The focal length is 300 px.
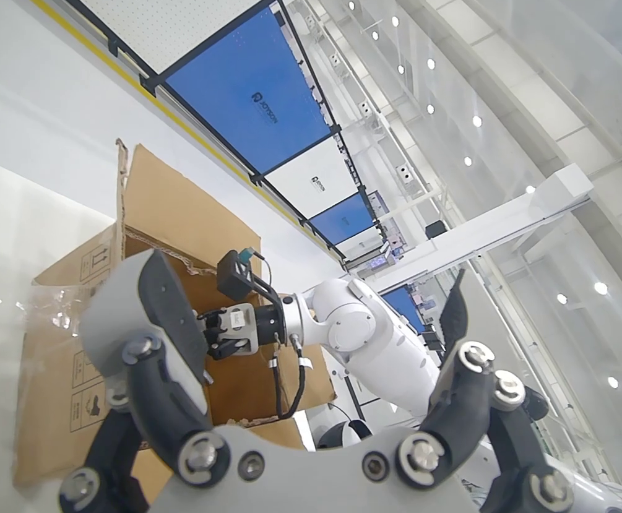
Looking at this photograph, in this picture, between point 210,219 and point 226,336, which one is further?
point 210,219

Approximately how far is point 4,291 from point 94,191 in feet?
3.849

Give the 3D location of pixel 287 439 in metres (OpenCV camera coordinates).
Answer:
(-0.035, 0.268, 0.426)

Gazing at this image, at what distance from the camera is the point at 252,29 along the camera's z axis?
6.761 ft

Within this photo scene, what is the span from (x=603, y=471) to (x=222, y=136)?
1095.1cm

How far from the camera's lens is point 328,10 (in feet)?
29.341

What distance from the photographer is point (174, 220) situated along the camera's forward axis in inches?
16.44

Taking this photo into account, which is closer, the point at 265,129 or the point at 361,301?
the point at 361,301

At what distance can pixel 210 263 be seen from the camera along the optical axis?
462mm

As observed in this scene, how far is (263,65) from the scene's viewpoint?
232.0cm

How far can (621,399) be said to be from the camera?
6.447m

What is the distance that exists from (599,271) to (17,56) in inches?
379.95

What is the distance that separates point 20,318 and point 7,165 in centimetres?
102.6

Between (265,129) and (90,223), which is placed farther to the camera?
(265,129)

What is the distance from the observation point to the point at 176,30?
188.8 cm

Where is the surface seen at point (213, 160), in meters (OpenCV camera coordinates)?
(-0.879, -0.872, 2.669)

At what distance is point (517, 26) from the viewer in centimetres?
655.4

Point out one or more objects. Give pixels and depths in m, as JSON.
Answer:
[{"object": "box", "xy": [171, 223], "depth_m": 0.412}]
